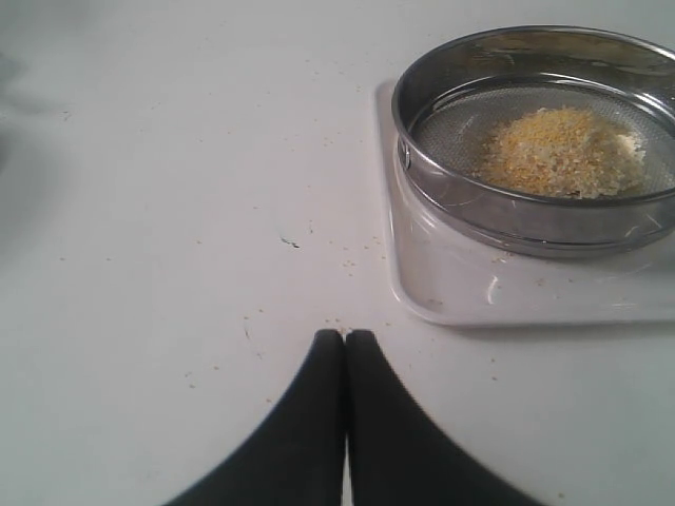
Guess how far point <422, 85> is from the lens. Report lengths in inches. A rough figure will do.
15 in
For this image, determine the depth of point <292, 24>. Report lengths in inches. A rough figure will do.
22 in
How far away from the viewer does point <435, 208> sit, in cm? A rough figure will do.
33 cm
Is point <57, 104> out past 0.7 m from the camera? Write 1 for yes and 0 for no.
0
